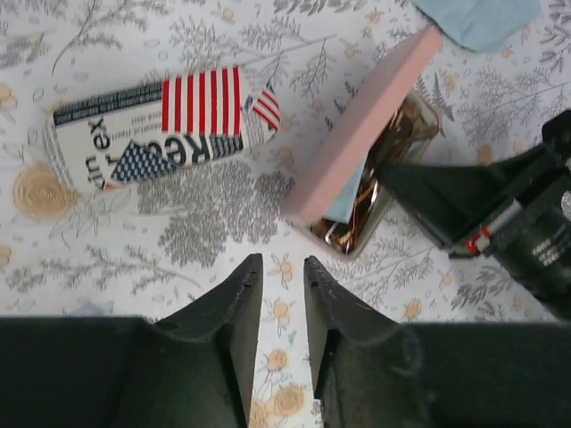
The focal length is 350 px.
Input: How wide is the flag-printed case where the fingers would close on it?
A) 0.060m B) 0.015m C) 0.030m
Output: A) 0.060m
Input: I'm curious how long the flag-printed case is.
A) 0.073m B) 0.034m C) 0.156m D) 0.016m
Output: C) 0.156m
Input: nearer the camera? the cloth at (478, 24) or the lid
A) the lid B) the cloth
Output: A) the lid
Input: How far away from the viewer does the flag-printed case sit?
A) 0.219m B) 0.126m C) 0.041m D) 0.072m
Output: A) 0.219m
